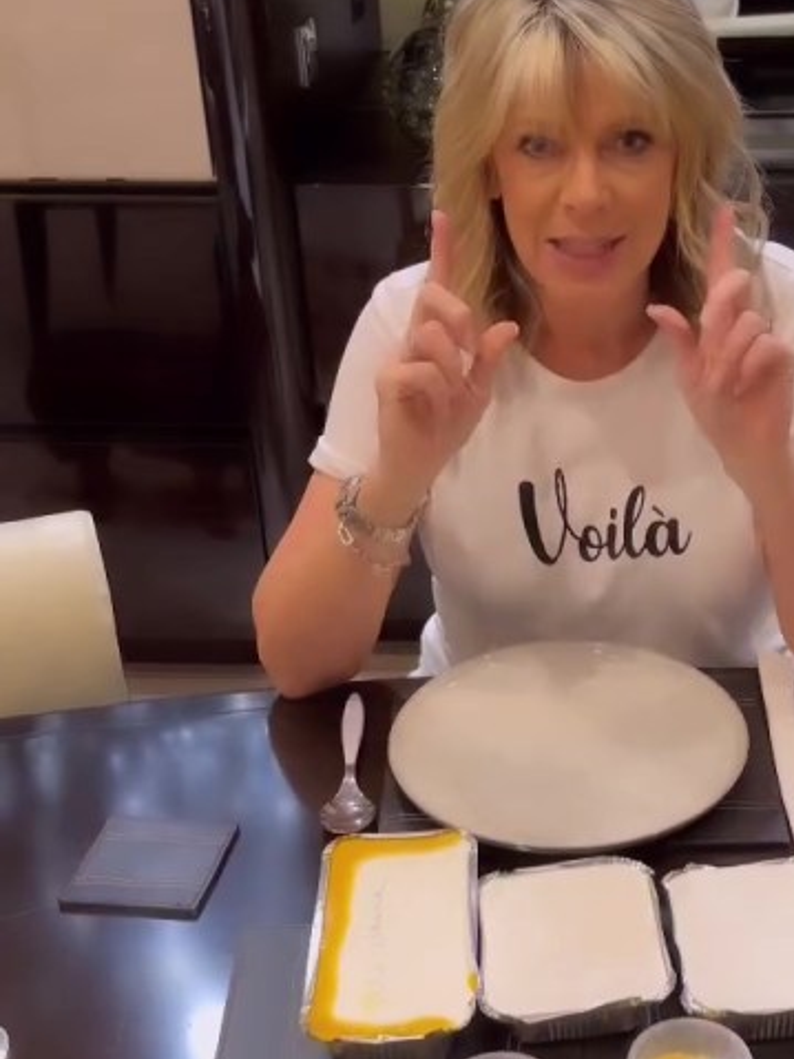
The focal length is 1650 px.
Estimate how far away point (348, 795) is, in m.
1.229
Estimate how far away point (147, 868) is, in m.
1.178
